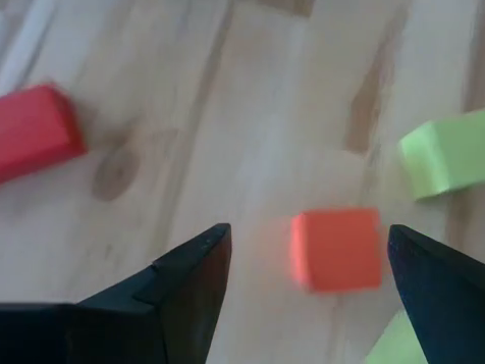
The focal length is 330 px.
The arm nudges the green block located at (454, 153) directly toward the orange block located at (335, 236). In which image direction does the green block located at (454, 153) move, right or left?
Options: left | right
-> left
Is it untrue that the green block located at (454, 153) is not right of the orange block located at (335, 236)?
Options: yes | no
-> yes
